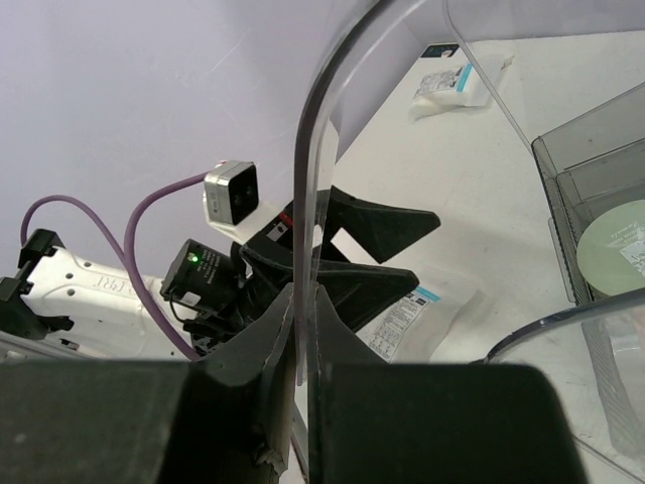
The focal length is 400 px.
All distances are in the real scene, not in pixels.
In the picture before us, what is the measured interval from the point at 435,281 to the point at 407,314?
73 mm

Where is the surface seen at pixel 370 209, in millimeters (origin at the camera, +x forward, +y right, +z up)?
(347, 42, 34)

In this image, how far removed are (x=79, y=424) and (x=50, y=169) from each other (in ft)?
2.807

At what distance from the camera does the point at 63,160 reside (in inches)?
28.47

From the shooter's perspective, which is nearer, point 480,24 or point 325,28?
point 480,24

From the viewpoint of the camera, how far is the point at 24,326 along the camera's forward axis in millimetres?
408

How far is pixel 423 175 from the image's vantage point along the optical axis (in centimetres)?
66.7

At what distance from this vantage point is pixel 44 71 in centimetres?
65.9

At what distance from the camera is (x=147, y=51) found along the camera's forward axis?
2.321 ft

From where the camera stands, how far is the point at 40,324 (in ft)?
1.392

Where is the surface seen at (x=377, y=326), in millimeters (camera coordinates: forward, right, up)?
(516, 71, -102)

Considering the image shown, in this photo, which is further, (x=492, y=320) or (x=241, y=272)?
(x=492, y=320)

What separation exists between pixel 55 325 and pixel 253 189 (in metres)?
0.298

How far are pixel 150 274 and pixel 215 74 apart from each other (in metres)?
0.450

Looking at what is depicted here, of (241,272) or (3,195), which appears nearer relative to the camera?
(241,272)

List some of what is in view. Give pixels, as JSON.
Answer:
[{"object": "raised clear lid", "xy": [303, 202]}]

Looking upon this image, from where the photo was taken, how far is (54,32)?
64.4 centimetres

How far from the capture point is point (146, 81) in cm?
72.5
